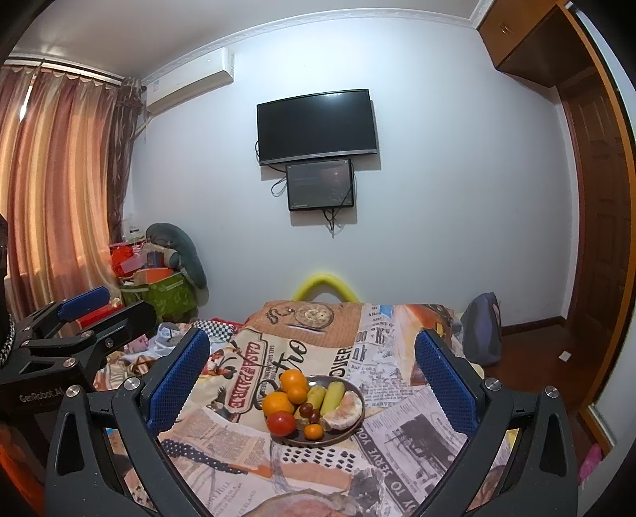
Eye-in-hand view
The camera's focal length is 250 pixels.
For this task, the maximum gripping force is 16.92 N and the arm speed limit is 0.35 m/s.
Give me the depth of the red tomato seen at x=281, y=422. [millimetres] 344 mm
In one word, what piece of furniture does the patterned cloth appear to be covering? Bed
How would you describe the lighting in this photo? Bright, fairly even indoor light
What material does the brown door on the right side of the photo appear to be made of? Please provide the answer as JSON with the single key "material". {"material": "wood"}
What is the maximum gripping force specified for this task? 16.92 N
